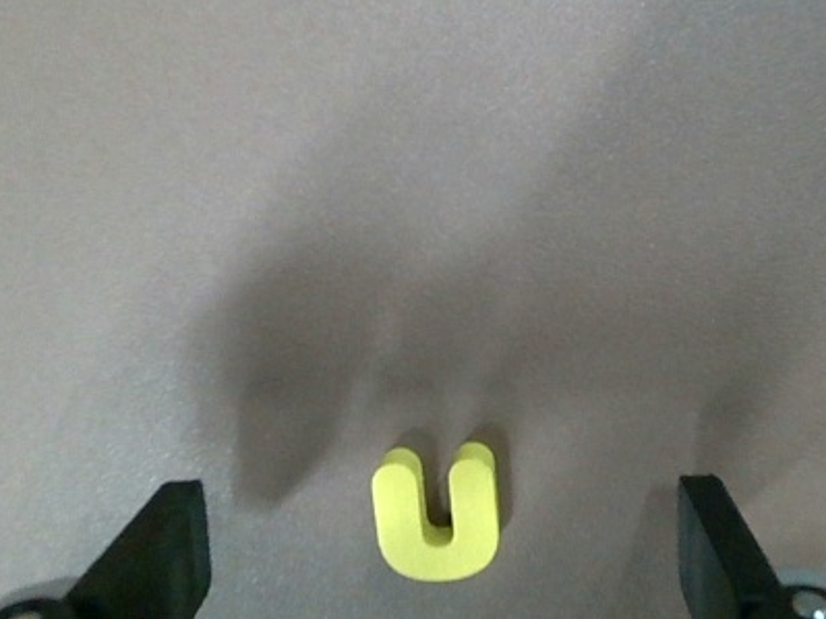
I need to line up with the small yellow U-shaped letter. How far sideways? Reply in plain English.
The horizontal offset in the image from the tool tip to the small yellow U-shaped letter is 0.003 meters to the left.
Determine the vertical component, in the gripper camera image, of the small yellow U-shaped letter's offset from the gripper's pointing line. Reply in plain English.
The TCP, moving up or down in the tool frame to center on the small yellow U-shaped letter, needs to go 0.006 meters down.
